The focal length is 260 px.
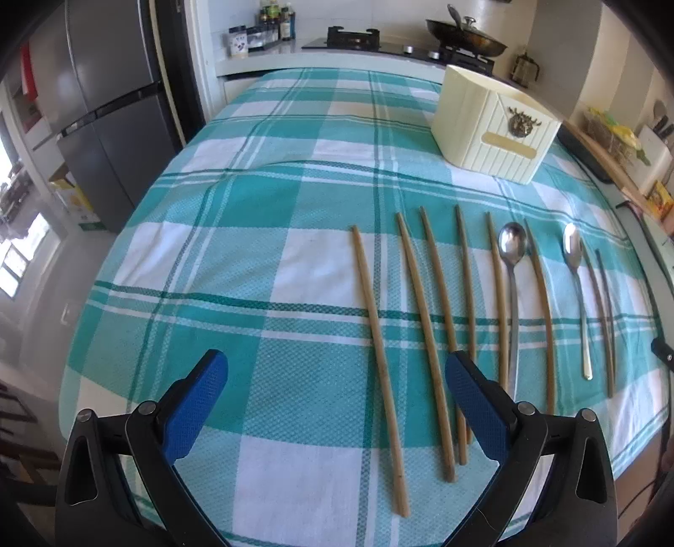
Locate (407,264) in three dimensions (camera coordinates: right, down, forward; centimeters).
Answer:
(6.1, -1.1, 21.3)

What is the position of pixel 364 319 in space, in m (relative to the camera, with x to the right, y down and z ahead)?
(0.021, 0.030, 0.186)

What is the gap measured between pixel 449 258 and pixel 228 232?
0.666ft

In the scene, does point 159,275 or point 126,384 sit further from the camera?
point 159,275

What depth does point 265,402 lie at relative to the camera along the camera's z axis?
149mm

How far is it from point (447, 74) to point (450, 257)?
10.87 inches

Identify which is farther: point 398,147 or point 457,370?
point 398,147

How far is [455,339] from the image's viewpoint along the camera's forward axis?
17.4 centimetres

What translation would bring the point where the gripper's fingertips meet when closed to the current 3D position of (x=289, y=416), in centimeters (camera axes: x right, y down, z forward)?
(-2.8, 5.2, 1.5)

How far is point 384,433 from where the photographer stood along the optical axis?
142mm

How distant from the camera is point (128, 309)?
17.7cm

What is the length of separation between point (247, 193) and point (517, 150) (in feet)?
1.143

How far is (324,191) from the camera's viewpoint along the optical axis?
0.257 meters

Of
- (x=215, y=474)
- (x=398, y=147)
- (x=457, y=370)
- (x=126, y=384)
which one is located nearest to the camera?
(x=457, y=370)

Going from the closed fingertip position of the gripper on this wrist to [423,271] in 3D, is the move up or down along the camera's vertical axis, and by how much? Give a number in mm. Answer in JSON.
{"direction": "up", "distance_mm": 41}

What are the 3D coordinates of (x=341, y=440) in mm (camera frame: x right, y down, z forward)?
(4, 100, 139)

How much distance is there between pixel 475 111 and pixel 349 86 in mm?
365

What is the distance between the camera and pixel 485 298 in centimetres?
19.8

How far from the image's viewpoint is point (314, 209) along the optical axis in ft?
0.799

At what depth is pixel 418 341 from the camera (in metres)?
0.177

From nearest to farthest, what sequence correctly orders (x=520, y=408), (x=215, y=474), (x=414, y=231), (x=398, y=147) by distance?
(x=520, y=408)
(x=215, y=474)
(x=414, y=231)
(x=398, y=147)

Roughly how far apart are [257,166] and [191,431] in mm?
284

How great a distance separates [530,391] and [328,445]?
163mm

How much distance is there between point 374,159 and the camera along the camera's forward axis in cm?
29.5

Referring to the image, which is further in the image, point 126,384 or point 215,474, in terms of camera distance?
point 126,384

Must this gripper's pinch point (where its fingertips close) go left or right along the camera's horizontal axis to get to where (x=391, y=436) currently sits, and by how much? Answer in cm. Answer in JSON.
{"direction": "right", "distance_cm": 3.6}

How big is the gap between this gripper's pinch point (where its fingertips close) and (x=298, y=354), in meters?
0.049
